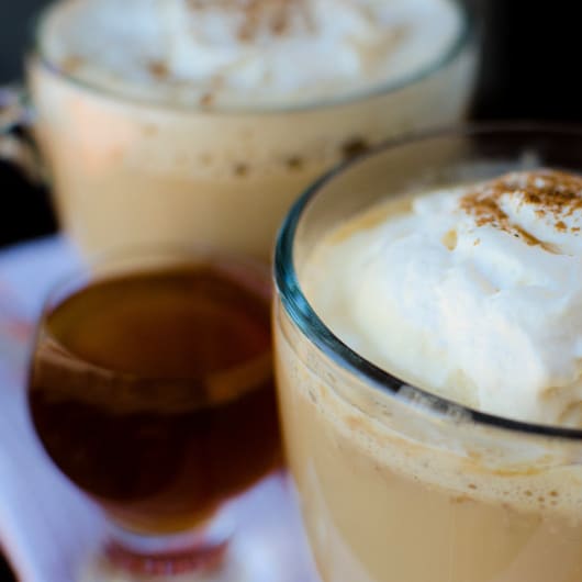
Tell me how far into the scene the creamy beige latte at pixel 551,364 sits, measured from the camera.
9.1 inches.
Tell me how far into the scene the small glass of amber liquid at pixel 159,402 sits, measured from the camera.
11.4 inches.
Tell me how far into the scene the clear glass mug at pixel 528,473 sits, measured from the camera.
8.9 inches.
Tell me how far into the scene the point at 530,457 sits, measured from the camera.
8.8 inches.
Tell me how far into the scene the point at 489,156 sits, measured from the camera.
12.7 inches.
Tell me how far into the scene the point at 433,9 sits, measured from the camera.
14.8 inches.
